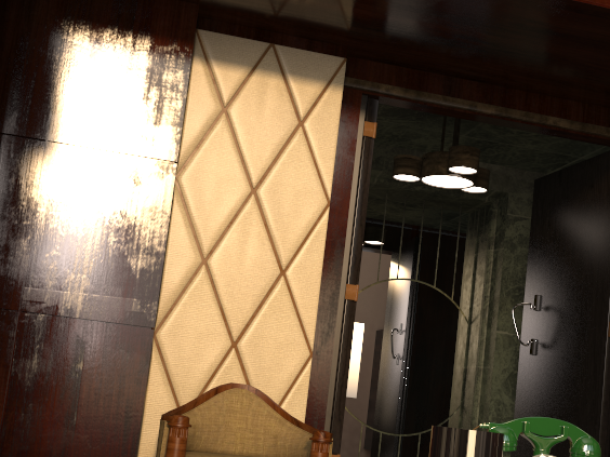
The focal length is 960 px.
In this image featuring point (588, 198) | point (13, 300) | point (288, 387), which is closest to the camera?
point (13, 300)

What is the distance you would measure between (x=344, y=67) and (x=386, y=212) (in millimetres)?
2067

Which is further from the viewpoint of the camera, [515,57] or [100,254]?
[515,57]

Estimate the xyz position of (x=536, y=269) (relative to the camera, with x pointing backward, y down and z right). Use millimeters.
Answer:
(-4740, 205, 1156)

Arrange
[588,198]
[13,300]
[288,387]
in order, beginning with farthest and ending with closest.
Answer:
[588,198]
[288,387]
[13,300]

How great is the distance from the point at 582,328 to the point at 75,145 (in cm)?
233

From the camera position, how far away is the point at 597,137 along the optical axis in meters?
4.14

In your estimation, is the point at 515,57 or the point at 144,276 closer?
the point at 144,276

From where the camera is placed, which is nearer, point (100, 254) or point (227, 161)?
point (100, 254)

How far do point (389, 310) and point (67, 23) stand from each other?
2831 millimetres

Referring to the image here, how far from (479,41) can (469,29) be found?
111 mm

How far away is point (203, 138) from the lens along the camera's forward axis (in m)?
3.66

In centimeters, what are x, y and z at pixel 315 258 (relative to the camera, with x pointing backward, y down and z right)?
(-366, 12, 4)

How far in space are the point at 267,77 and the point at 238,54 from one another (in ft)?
0.46

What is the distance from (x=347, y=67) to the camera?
13.0ft

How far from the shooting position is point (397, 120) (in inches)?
198

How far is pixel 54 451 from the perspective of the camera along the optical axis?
327 centimetres

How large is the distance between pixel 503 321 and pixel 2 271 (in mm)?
3083

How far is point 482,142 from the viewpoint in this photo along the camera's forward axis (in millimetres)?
5214

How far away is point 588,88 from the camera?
13.0 feet

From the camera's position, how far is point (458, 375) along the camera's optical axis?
5707 mm

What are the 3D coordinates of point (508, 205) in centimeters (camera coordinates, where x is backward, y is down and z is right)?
(-560, -13, 120)

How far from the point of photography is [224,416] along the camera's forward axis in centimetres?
335
